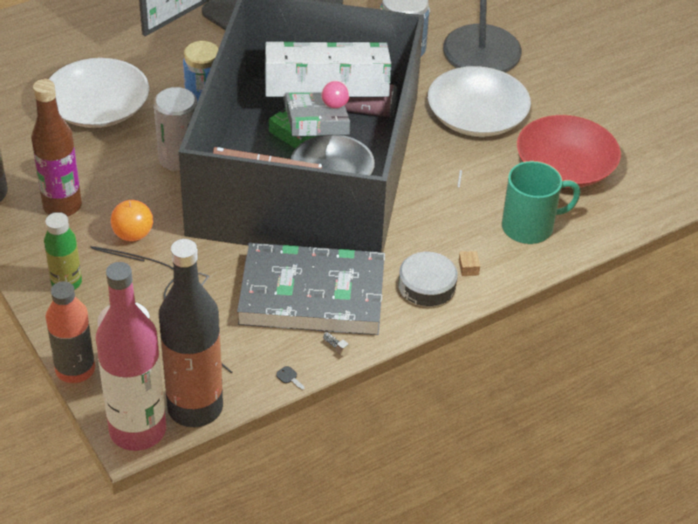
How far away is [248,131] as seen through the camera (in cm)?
231.0

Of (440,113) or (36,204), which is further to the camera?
(440,113)

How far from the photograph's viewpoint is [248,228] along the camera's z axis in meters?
2.105

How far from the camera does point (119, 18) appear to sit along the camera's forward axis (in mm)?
2516

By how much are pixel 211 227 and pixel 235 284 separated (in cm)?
10.1

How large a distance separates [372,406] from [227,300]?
111.3 centimetres

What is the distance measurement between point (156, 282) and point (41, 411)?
3.637 feet

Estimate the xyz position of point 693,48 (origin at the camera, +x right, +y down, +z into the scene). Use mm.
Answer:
(609, -377, 2510)

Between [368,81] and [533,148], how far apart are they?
0.287 meters

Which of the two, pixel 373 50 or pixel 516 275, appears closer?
pixel 516 275

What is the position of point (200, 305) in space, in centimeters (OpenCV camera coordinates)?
(-18.3, 5.3, 175.0)

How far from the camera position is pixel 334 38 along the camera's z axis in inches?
91.43

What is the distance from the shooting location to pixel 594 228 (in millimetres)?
2183

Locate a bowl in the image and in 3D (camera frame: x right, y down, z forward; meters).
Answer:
(99, 92), at (-0.415, -0.283, 2.366)

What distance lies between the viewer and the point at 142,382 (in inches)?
69.67

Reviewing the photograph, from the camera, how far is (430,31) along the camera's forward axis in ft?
8.270

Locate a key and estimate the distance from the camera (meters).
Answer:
(289, 376), 1.953 meters

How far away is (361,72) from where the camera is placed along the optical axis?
224.7cm

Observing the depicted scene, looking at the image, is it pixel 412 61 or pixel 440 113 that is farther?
pixel 440 113
